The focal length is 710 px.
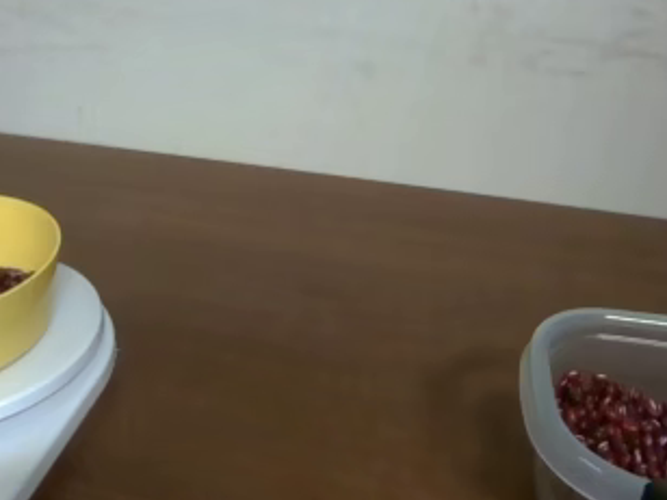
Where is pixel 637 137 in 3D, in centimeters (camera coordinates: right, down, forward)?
(24.6, -9.1, 57.9)

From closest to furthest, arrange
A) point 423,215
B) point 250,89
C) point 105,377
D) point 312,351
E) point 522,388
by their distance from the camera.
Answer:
point 522,388, point 105,377, point 312,351, point 423,215, point 250,89

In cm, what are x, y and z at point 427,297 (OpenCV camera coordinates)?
(6.2, 3.2, 47.0)

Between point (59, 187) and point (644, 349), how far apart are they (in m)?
0.457

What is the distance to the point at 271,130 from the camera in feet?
2.063

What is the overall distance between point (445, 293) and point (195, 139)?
0.295 metres

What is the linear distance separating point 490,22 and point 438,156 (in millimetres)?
118

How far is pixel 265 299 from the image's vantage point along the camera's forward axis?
0.453 m

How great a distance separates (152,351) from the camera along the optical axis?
1.302 feet

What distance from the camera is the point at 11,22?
0.624 metres

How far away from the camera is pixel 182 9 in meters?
0.593

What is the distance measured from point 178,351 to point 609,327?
0.227 m

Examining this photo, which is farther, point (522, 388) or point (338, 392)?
point (338, 392)

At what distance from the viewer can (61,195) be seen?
1.850 ft

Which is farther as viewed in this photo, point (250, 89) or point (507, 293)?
point (250, 89)

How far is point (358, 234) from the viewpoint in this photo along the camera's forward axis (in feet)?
1.767

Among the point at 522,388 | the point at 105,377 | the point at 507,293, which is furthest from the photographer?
the point at 507,293

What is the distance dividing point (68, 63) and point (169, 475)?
0.449 metres

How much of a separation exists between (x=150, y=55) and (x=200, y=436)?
0.393m

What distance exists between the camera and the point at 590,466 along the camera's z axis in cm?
24.3

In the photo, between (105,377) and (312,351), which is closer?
(105,377)

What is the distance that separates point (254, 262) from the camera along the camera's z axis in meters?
0.491

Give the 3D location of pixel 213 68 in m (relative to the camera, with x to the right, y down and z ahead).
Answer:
(-0.106, -0.159, 0.612)
